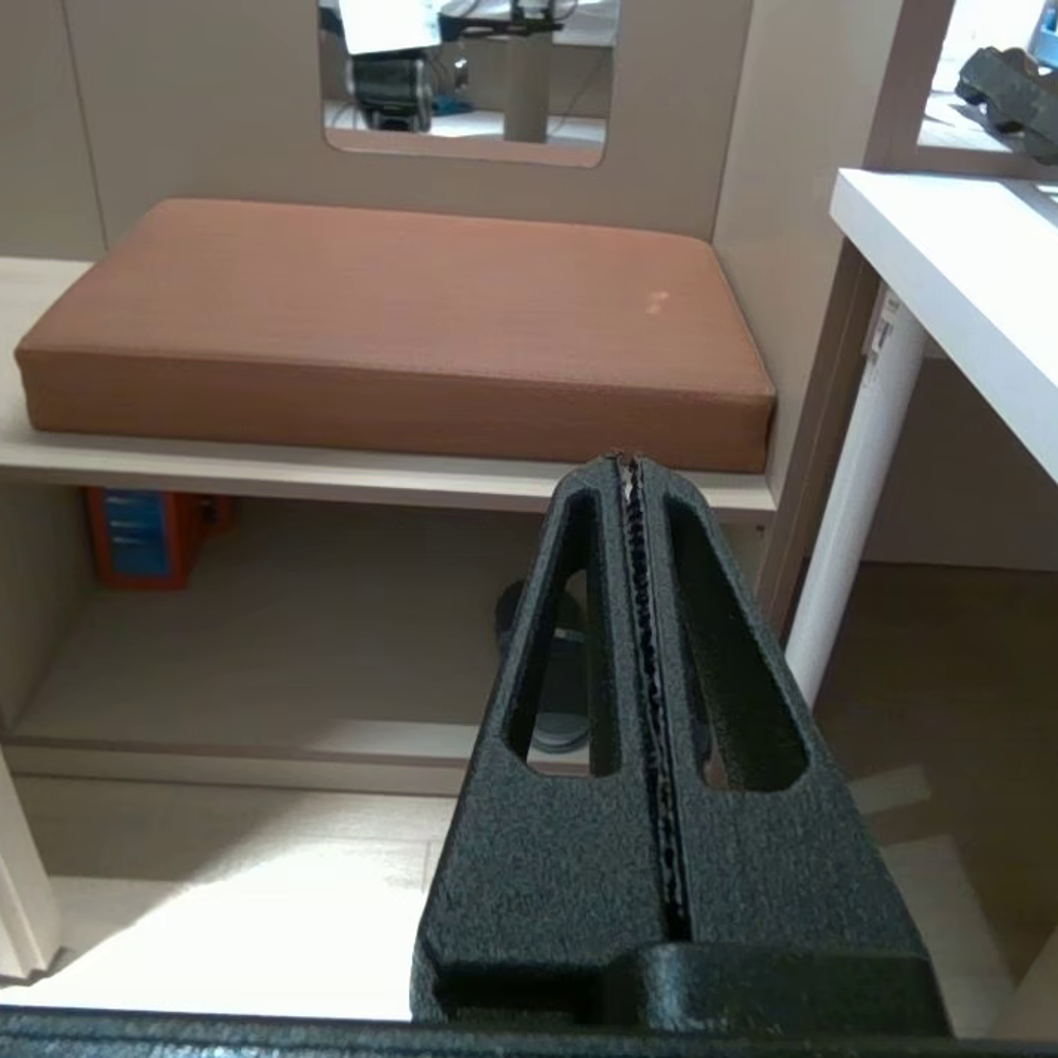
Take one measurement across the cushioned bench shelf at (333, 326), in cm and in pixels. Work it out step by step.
True size ≈ 65.6 cm
Endpoints: (47, 310), (758, 352)
Size in the image = √((758 - 47)² + (352 - 310)²) = 712 px
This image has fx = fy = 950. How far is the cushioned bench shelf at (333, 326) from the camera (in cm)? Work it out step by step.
Depth = focal length · true size / size in the image = 950 · 65.6 / 712 = 87.5 cm
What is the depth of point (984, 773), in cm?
115.8
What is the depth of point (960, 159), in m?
0.671
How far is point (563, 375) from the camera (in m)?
0.842
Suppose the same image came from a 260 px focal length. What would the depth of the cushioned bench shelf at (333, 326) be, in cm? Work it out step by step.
Depth = focal length · true size / size in the image = 260 · 65.6 / 712 = 24.0 cm
